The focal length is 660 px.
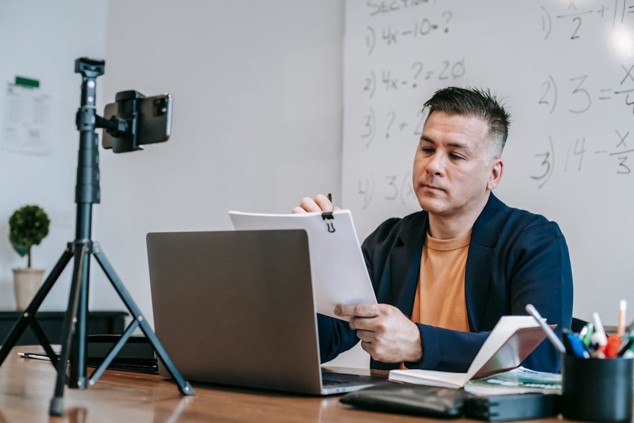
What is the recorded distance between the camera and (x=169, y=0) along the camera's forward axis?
10.2ft

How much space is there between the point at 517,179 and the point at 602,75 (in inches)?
15.4

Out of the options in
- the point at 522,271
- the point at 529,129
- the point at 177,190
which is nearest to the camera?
the point at 522,271

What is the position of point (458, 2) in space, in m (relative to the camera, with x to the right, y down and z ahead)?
(0.48, -0.70, 2.24)

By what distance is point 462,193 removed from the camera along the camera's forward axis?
5.36 feet

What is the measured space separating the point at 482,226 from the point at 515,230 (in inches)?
3.1

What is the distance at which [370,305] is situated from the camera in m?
1.09

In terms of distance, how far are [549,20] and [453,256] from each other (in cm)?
88

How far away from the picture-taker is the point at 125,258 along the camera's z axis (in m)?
3.20

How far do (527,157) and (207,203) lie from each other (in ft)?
4.61

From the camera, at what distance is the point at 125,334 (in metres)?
0.87

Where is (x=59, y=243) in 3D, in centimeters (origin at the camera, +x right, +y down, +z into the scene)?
(-123, 15, 318)

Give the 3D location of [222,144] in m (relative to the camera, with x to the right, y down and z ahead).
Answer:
(-0.41, -0.29, 2.86)

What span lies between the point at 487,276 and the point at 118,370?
82 cm

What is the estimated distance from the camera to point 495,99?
2.12m

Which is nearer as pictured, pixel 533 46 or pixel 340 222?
pixel 340 222

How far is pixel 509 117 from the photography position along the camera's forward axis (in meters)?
2.11

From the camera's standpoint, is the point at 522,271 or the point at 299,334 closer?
the point at 299,334

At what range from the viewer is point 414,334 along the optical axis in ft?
3.79

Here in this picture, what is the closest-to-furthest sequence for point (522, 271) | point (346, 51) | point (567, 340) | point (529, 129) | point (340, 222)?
point (567, 340) < point (340, 222) < point (522, 271) < point (529, 129) < point (346, 51)

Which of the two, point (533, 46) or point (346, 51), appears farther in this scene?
point (346, 51)

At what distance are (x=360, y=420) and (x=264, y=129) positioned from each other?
2.08 metres

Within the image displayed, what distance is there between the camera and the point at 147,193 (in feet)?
10.3
